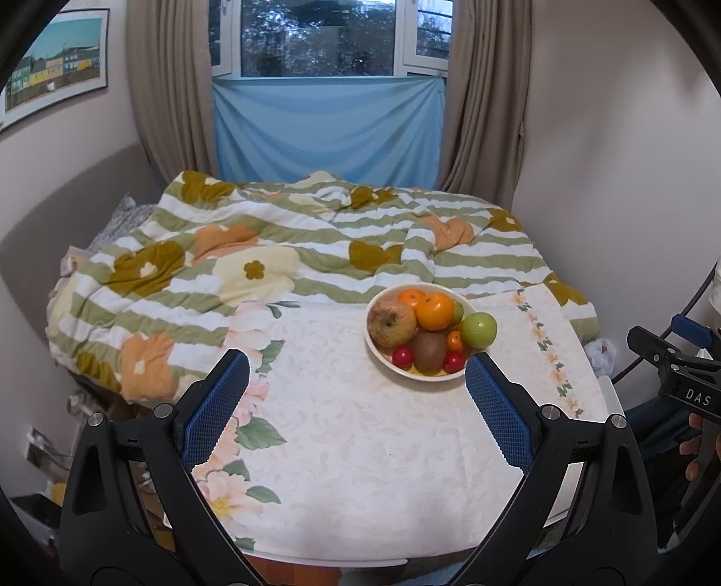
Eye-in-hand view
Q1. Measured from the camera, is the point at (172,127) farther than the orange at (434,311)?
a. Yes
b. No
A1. a. Yes

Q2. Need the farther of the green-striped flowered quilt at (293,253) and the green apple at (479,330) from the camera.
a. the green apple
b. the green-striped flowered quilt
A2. b. the green-striped flowered quilt

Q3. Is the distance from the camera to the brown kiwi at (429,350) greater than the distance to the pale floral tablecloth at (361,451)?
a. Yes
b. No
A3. a. Yes

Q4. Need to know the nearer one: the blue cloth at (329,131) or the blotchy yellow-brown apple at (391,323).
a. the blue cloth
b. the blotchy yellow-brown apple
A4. b. the blotchy yellow-brown apple

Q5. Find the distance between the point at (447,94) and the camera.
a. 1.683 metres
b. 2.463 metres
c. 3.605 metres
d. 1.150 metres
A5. d. 1.150 metres

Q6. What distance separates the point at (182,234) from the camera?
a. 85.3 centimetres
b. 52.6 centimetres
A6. a. 85.3 centimetres

